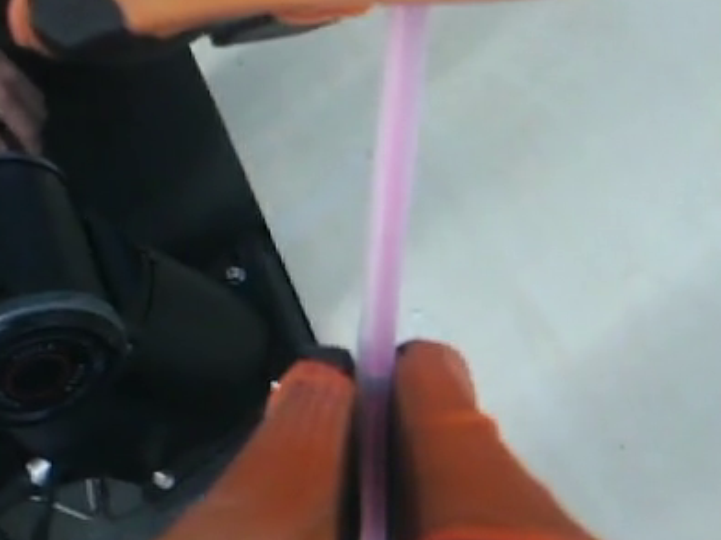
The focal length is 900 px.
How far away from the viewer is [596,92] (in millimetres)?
432

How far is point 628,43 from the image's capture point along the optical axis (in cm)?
43.4

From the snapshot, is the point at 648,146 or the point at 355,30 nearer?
the point at 648,146

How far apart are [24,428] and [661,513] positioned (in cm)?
25.0

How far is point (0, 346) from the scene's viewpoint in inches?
13.15

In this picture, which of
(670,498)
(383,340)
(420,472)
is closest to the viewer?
(420,472)

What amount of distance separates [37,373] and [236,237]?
6.96 inches

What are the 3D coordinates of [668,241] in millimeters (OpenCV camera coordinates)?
(130, -12, 383)

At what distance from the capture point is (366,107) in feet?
1.683

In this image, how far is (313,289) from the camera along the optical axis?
1.568ft

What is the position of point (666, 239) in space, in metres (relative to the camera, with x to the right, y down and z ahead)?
(0.130, -0.013, 0.384)

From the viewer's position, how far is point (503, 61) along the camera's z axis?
1.553 feet

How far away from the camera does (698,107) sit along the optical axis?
40.0 centimetres

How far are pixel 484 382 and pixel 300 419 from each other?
315mm

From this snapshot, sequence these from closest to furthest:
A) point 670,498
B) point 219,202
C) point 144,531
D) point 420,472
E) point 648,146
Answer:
point 420,472 → point 670,498 → point 648,146 → point 144,531 → point 219,202

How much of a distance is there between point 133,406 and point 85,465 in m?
0.052

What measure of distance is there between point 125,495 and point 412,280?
17.7 cm

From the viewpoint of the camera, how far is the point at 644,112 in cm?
41.4

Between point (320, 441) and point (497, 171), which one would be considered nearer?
point (320, 441)

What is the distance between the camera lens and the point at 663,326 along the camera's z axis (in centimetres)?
37.0

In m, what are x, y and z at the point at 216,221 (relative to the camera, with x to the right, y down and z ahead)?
(-0.084, -0.029, 0.530)

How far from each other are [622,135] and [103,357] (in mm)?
247
